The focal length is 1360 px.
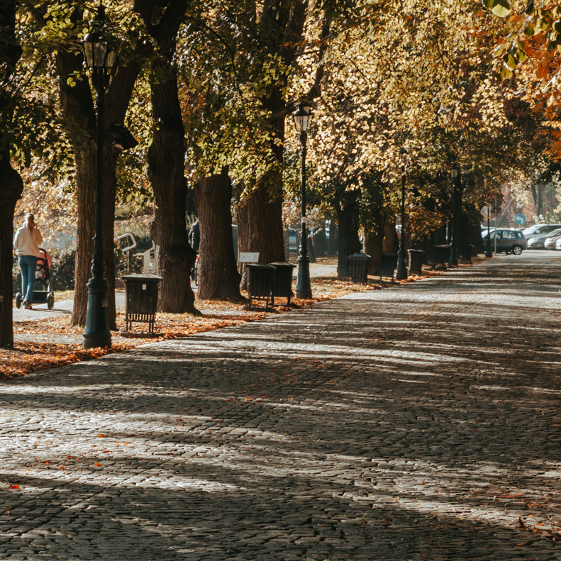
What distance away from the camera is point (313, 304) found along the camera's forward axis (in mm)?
30401

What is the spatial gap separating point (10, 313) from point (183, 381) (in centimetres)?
378

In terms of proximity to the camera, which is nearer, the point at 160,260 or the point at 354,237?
the point at 160,260

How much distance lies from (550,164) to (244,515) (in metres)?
30.6

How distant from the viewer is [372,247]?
143 ft

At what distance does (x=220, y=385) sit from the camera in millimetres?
15234

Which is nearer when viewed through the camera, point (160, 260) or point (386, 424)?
point (386, 424)

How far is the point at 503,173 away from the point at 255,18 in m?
24.7

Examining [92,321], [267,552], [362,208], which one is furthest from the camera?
[362,208]

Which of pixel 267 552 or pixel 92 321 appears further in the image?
pixel 92 321

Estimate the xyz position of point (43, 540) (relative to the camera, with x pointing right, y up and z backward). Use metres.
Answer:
(-1.36, -1.49, -7.77)

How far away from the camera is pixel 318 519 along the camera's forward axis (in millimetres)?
8479

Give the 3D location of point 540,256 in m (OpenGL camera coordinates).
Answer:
(13.89, 1.31, -74.05)

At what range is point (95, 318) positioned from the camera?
19.3 meters

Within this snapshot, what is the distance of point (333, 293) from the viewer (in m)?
34.6

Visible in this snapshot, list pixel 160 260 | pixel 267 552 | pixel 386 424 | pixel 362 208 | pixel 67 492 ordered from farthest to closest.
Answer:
1. pixel 362 208
2. pixel 160 260
3. pixel 386 424
4. pixel 67 492
5. pixel 267 552

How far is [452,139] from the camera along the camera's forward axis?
3865 centimetres

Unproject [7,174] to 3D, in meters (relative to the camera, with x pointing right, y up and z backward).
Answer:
(-3.72, 1.45, -18.34)

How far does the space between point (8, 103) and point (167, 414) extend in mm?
6099

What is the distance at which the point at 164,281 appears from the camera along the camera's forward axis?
25344 mm

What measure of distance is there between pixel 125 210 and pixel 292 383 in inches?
886

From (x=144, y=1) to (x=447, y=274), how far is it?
2837 centimetres

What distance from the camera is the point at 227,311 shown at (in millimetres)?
26903
